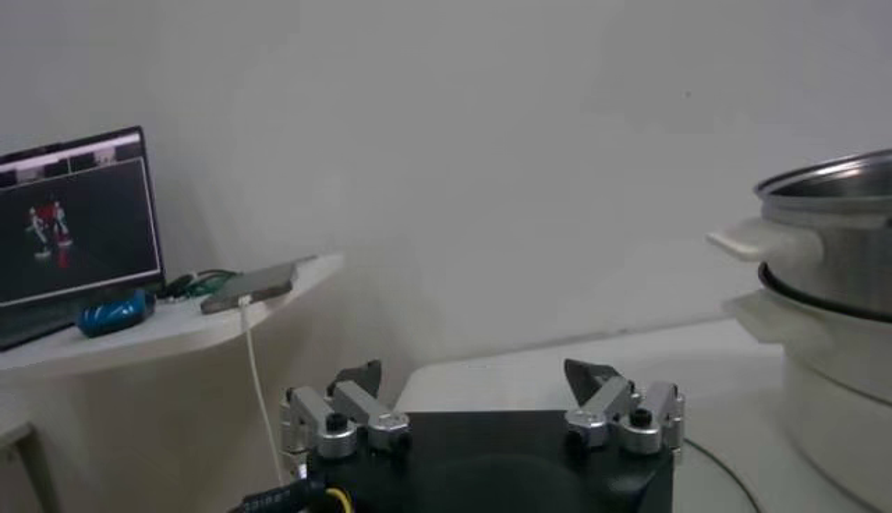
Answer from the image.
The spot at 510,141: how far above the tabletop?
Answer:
It's 12.2 inches up.
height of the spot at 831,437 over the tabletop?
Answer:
It's 2.0 inches up.
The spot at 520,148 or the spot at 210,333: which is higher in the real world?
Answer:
The spot at 520,148 is higher.
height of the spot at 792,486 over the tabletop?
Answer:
Its height is 0.0 inches.
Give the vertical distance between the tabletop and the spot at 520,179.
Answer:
Its height is 10.0 inches.
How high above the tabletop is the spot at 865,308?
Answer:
Its height is 6.0 inches.
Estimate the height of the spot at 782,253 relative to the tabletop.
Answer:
It's 7.4 inches up.
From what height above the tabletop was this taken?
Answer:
It's 11.0 inches up.
